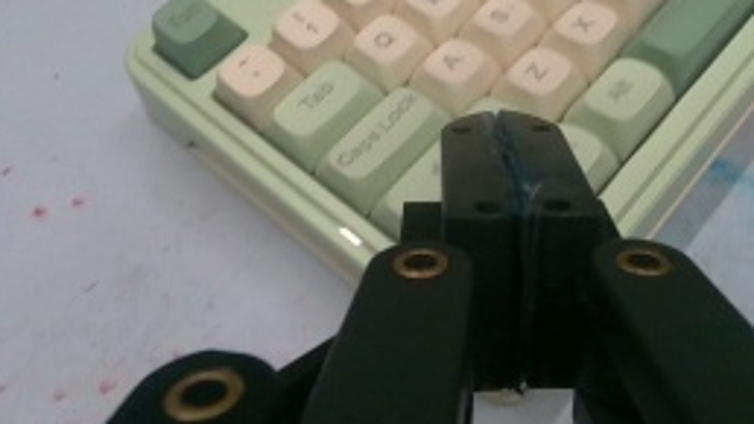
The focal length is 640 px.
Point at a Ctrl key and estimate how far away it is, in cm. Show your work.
Pixel: (197, 36)
Opposite edges: (171, 60), (214, 9)
Size in the image = sqrt((214 - 171)**2 + (60 - 9)**2) = 67 px
Actual size ~ 1.8 cm
Distance from the camera = focal length * actual size / size in the image = 640 * 1.8 / 67 = 17.2 cm
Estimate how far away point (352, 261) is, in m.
0.143
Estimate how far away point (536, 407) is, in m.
0.142
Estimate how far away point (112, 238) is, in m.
0.181
